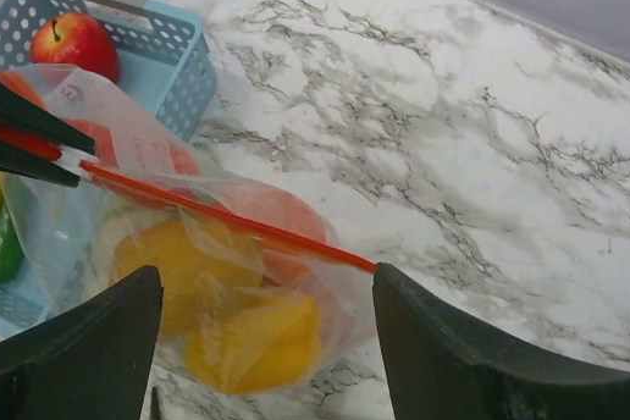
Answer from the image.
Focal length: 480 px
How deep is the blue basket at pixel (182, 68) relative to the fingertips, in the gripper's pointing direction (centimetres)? 26.5
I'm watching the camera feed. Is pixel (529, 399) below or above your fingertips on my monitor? below
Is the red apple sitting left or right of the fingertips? left
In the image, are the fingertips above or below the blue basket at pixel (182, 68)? below
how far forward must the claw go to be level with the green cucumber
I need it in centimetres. 16.5
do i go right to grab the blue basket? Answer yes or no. no
